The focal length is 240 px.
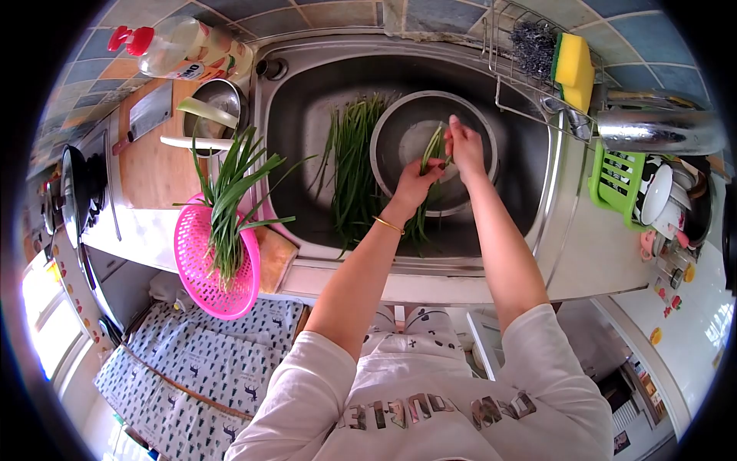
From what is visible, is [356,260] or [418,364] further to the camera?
[418,364]

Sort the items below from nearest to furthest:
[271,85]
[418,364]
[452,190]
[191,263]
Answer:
[271,85] < [191,263] < [418,364] < [452,190]

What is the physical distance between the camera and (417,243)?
0.472 metres

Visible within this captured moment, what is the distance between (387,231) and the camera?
0.364 metres

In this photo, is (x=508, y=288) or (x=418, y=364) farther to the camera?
(x=418, y=364)

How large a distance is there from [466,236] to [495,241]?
0.163m

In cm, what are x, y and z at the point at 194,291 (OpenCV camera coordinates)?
(-38.4, 11.2, 36.5)

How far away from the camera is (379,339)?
54.8 centimetres

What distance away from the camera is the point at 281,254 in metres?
0.402

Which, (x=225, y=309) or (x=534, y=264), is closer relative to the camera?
(x=534, y=264)

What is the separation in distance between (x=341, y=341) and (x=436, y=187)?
1.243 feet

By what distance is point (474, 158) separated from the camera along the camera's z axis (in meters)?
0.363

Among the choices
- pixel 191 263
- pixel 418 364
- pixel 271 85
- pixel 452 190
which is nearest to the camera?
pixel 271 85

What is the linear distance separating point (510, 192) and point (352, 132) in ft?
1.226

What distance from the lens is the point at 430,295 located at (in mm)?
450

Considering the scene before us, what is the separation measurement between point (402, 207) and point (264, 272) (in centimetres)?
29.5

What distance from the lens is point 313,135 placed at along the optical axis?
48.4 cm

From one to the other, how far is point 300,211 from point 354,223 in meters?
0.121

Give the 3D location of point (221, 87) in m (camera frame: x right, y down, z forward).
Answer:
(-0.258, -0.242, 0.261)

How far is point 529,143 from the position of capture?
0.376 metres

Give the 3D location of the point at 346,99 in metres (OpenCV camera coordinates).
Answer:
(-0.075, -0.305, 0.457)

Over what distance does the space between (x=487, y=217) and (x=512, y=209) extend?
17.3cm

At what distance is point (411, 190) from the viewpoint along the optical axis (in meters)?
0.384
